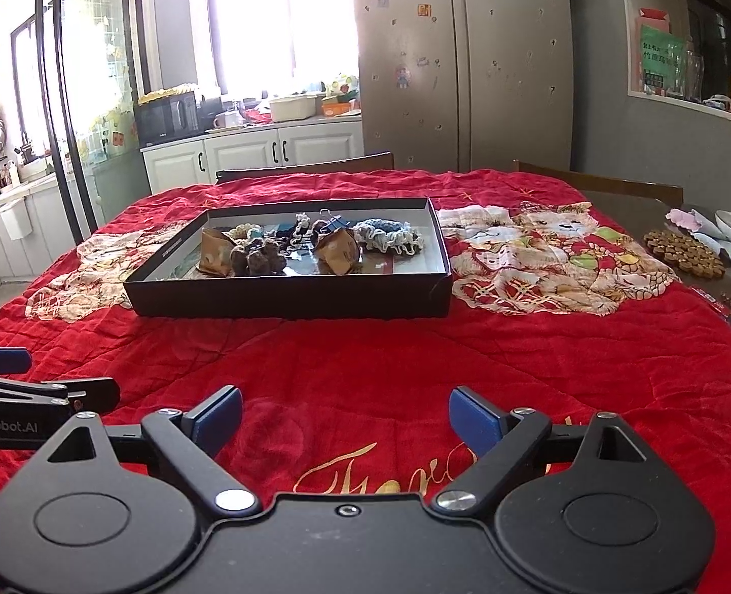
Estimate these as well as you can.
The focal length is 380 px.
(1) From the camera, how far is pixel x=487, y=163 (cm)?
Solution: 147.2 cm
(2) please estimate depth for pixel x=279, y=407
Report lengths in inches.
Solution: 9.5 in
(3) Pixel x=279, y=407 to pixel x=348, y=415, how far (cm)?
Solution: 4.8 cm
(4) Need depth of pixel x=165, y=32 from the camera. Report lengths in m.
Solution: 1.807 m
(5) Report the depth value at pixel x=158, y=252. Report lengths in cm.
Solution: 39.9 cm
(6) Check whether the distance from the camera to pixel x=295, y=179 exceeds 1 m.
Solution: no
